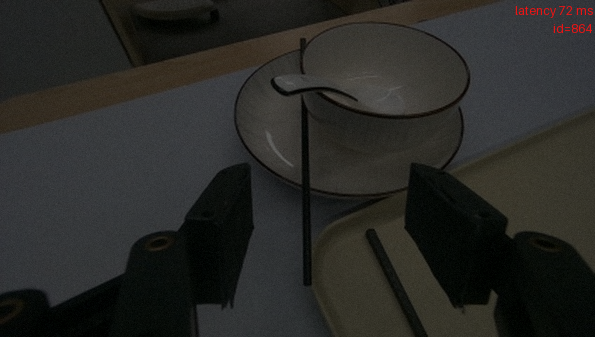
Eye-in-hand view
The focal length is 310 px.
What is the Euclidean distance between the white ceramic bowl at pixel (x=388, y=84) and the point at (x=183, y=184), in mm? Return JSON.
{"result_mm": 185}
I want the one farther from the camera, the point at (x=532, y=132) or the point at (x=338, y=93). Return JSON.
{"result": "point at (x=532, y=132)"}
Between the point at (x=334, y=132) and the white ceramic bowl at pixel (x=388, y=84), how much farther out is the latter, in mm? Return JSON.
{"result_mm": 50}
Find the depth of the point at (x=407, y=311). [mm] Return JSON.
{"result_mm": 172}
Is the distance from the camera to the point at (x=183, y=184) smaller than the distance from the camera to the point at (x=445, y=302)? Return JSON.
{"result": false}
